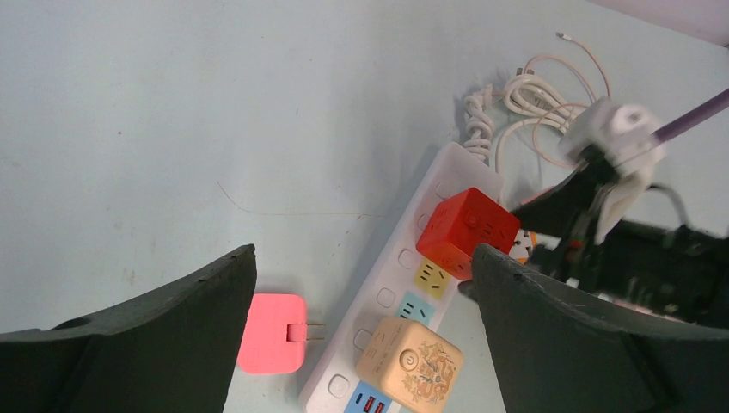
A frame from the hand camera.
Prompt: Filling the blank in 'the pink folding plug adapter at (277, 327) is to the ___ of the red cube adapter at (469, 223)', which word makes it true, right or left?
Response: left

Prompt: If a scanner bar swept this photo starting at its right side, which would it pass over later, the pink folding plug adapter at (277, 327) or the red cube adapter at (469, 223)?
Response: the pink folding plug adapter

